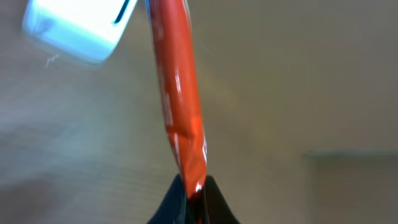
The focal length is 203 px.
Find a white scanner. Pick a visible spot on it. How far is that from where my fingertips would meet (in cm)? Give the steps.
Where the fingertips would meet: pixel (196, 185), depth ≈ 9.5 cm
White scanner: pixel (74, 28), depth ≈ 21.9 cm
Ahead = object depth - fingertip depth = 21.9 - 9.5 = 12.4 cm
Right of the fingertips ≈ -13.4 cm
Down from the fingertips ≈ -12.5 cm
Distance = sqrt(ahead^2 + right^2 + down^2) = sqrt(12.4^2 + (-13.4)^2 + (-12.5)^2) = 22.1 cm
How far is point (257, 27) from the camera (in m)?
0.344
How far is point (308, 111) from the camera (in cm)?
50.0
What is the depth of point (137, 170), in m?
0.292
